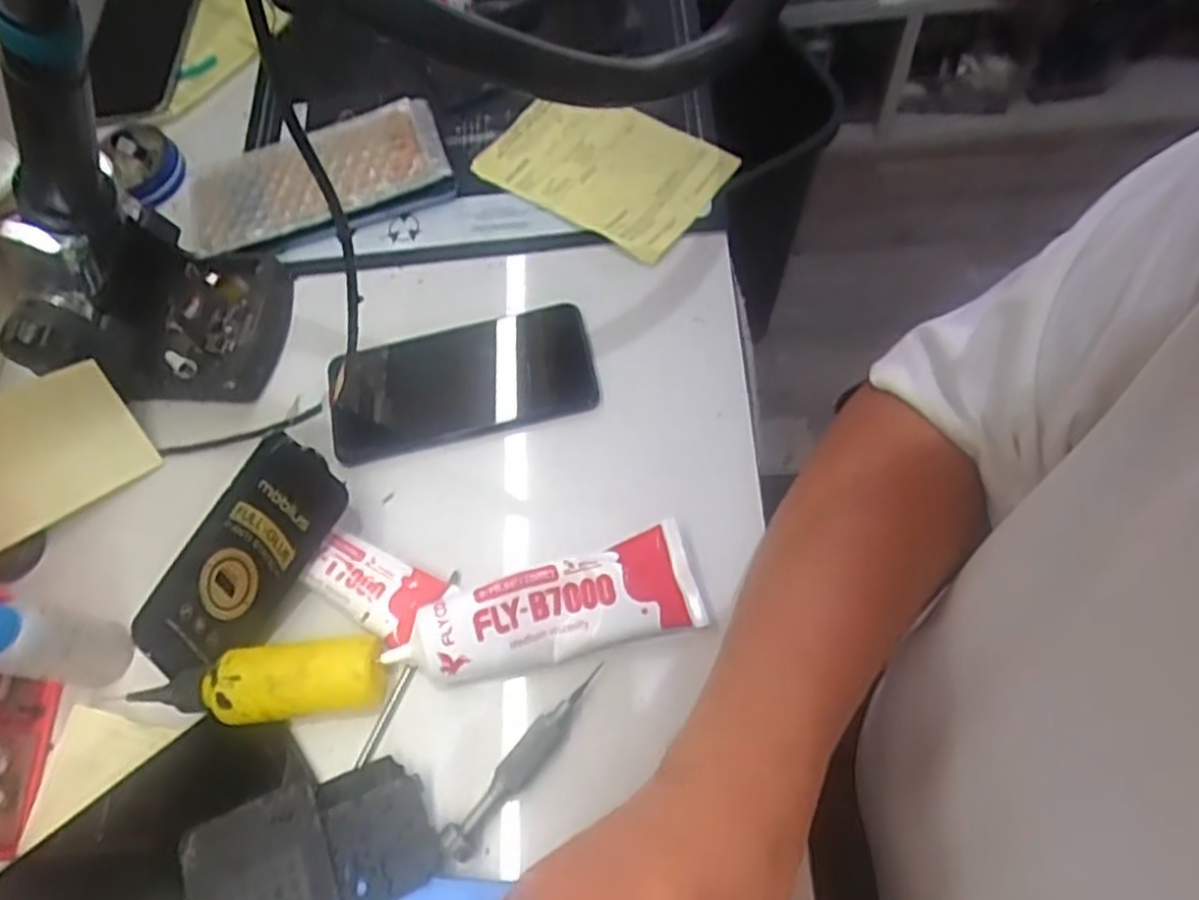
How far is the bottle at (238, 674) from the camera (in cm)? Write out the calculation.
Opposite edges: (124, 701), (388, 671)
True size parallel to the image plane: about 13.4 cm
Apparent size = sqrt((388 - 124)^2 + (701 - 671)^2) = 266 px
Focal length: about 770 px
Distance from the camera = focal length * true size / apparent size = 770 * 13.4 / 266 = 38.8 cm
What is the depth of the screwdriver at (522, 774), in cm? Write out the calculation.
Opposite edges: (602, 662), (445, 856)
True size parallel to the image plane: about 12.1 cm
Apparent size = sqrt((602 - 445)^2 + (856 - 662)^2) = 250 px
Distance from the camera = focal length * true size / apparent size = 770 * 12.1 / 250 = 37.3 cm
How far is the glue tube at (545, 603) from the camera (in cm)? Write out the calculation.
Opposite edges: (381, 660), (689, 558)
True size parallel to the image plane: about 16.4 cm
Apparent size = sqrt((689 - 381)^2 + (660 - 558)^2) = 324 px
Distance from the camera = focal length * true size / apparent size = 770 * 16.4 / 324 = 39.0 cm
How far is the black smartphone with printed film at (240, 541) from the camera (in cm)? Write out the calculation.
Opposite edges: (321, 455), (165, 675)
True size parallel to the image plane: about 14.8 cm
Apparent size = sqrt((321 - 165)^2 + (675 - 455)^2) = 270 px
Distance from the camera = focal length * true size / apparent size = 770 * 14.8 / 270 = 42.2 cm
